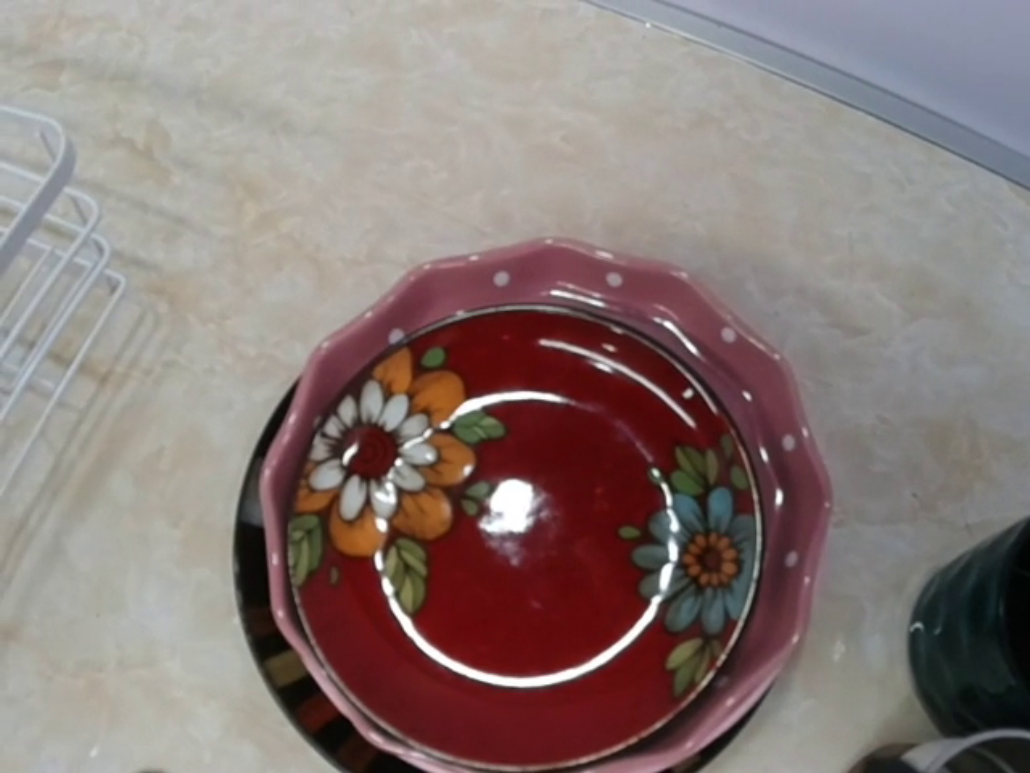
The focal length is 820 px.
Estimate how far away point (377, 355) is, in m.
0.29
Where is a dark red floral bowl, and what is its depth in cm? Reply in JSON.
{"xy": [480, 350], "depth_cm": 29.5}
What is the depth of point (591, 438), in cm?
28.6
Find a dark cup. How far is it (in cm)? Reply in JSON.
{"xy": [971, 615], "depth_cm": 25.5}
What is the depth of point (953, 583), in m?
0.28
